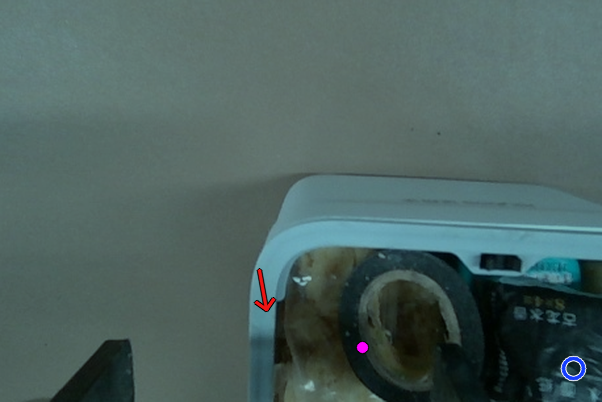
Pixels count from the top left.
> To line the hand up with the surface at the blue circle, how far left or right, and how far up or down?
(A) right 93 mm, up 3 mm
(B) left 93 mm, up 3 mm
(A) right 93 mm, up 3 mm
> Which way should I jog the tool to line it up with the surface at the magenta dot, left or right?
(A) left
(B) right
(B) right
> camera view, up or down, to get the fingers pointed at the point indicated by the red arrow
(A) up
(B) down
(A) up
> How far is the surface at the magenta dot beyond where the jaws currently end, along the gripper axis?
10 mm
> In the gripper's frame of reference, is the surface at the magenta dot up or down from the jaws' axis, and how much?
up 5 mm
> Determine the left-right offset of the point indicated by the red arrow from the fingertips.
left 4 mm
